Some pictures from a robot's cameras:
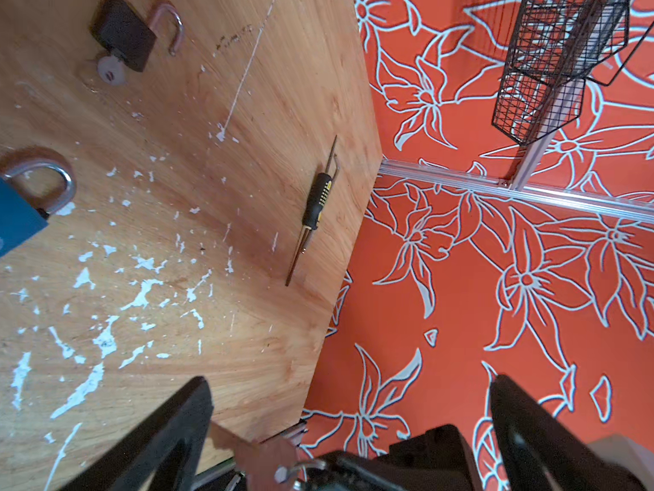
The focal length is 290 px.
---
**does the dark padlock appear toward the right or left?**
left

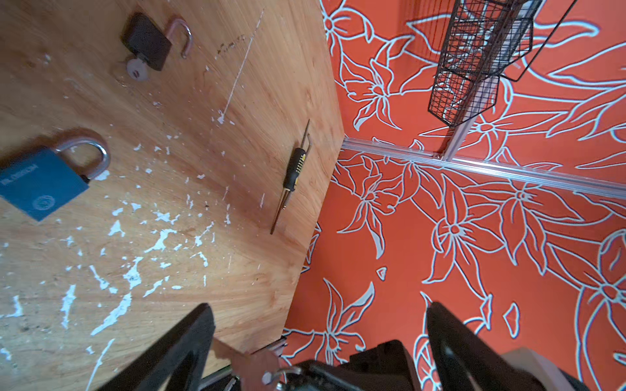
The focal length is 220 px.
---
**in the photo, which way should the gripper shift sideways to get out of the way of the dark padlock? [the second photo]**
right

